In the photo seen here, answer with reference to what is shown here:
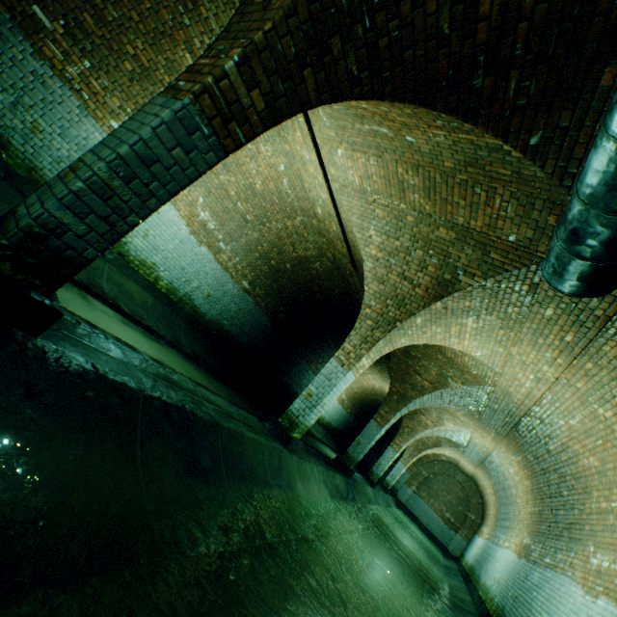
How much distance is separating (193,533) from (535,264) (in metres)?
4.92

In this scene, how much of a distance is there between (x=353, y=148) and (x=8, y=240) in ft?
15.5

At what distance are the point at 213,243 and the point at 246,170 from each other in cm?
213

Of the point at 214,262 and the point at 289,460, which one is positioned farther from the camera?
the point at 214,262

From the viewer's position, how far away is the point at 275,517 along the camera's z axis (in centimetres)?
377

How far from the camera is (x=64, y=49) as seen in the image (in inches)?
193

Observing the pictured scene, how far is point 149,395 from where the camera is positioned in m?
2.83

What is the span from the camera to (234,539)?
2738 mm

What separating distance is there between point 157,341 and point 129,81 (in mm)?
4950

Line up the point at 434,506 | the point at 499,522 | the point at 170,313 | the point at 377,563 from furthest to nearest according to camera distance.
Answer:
the point at 434,506
the point at 499,522
the point at 170,313
the point at 377,563

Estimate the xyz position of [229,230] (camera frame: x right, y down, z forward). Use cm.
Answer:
(-214, -211, 841)

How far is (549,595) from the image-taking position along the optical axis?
5.77m

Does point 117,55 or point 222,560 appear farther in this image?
point 117,55

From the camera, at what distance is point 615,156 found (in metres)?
1.97

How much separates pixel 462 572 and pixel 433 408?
25.3 feet

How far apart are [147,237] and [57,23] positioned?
366 cm

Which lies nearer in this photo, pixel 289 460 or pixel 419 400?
pixel 289 460

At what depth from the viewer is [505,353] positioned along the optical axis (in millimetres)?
6340

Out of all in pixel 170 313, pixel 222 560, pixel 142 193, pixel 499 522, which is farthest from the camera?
pixel 499 522

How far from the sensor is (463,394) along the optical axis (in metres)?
9.34

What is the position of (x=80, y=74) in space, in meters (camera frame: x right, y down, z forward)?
(-3.82, -3.92, 5.17)

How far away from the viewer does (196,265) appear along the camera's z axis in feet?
27.4

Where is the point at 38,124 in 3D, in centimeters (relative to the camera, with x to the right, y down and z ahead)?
(-452, -307, 516)
